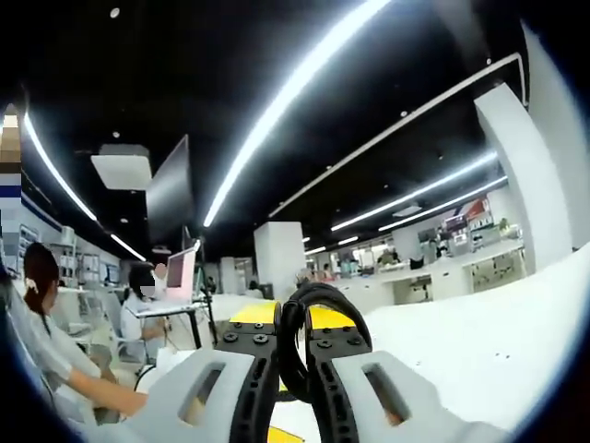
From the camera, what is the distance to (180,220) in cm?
69.5

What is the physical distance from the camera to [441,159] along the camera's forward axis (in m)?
2.884

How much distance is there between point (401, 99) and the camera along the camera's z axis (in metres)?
1.893

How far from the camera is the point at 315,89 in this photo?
1.881m

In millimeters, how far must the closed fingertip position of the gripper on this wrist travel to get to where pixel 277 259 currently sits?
4542

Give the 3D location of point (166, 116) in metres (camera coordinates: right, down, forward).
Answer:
(-1.605, -1.317, 1.824)

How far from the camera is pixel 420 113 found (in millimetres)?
1931

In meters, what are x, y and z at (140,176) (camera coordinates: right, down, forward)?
(-2.258, -0.651, 2.183)

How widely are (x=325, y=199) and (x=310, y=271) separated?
1.697 meters

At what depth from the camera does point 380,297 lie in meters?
2.347

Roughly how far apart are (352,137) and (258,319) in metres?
3.036

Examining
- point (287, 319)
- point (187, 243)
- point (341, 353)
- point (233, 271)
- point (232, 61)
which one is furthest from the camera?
point (233, 271)

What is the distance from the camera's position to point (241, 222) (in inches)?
204.61

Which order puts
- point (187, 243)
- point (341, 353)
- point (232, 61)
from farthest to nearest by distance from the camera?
point (232, 61) > point (187, 243) > point (341, 353)

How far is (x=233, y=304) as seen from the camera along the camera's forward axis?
2029mm

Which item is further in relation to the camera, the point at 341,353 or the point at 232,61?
the point at 232,61

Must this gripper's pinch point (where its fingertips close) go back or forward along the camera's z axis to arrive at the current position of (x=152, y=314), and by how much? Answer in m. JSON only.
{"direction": "forward", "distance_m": 0.372}

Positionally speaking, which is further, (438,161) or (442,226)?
(442,226)

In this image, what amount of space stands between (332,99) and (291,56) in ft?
2.554

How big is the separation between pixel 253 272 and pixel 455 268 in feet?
16.040

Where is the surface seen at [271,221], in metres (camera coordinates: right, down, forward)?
(-0.582, 0.007, 5.223)

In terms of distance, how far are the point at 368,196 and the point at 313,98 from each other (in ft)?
9.565

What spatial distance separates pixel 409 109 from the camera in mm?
2026

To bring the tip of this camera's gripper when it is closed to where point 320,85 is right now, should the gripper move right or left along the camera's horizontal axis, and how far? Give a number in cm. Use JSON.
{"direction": "right", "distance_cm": 30.0}

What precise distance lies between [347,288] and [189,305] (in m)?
2.538

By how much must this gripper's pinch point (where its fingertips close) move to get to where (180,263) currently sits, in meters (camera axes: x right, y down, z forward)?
(-0.551, 0.149, 0.679)

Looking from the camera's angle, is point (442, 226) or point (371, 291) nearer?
point (371, 291)
